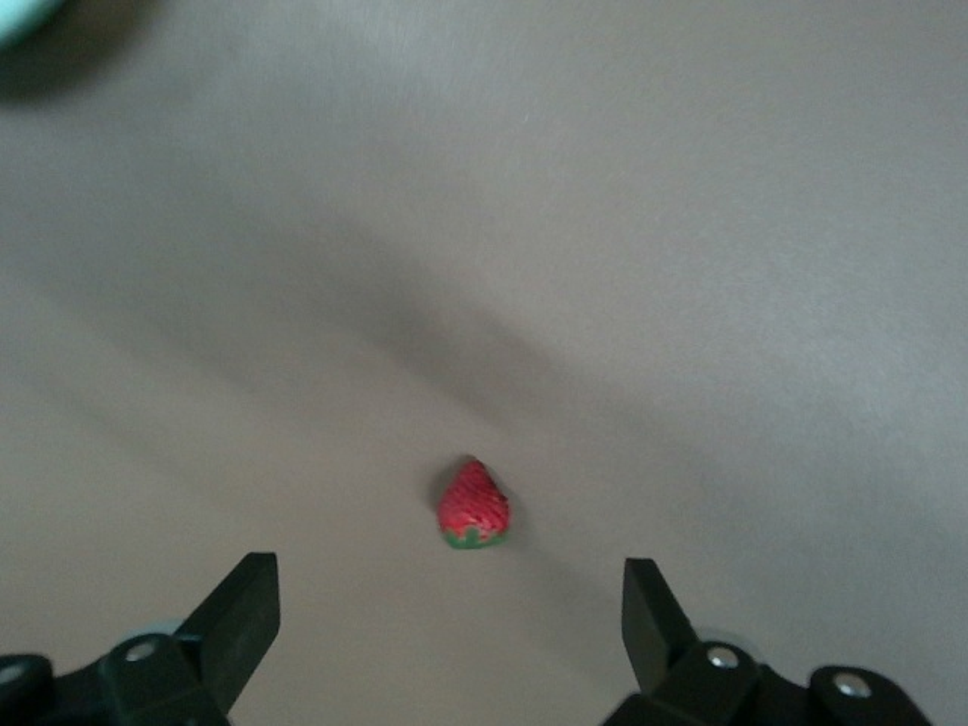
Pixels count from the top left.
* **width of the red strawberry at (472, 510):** 29 mm
